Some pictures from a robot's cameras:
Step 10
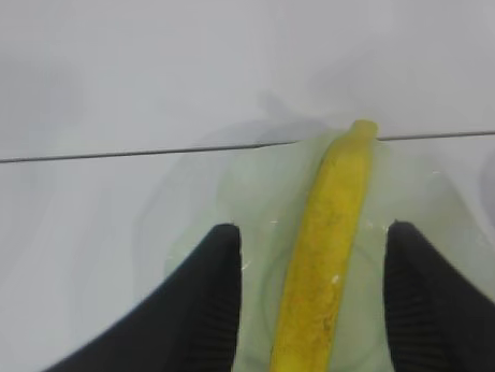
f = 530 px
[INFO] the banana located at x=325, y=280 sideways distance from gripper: right by 1.0 cm
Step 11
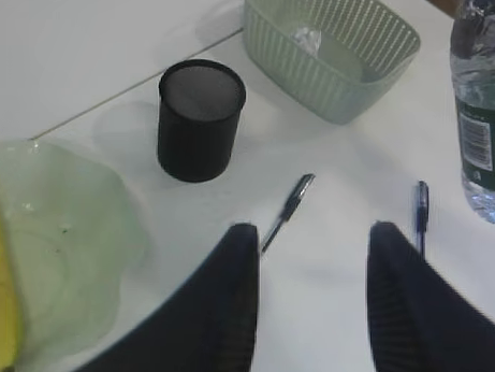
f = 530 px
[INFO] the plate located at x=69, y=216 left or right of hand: left
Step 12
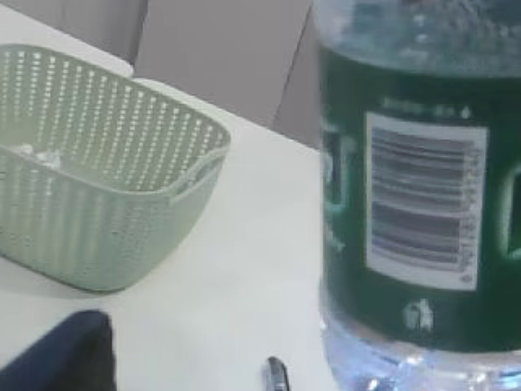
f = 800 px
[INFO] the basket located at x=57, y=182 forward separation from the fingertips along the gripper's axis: 35.3 cm
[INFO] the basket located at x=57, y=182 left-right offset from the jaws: left by 17.5 cm
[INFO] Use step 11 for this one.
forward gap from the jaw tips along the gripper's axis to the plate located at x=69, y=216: 32.4 cm
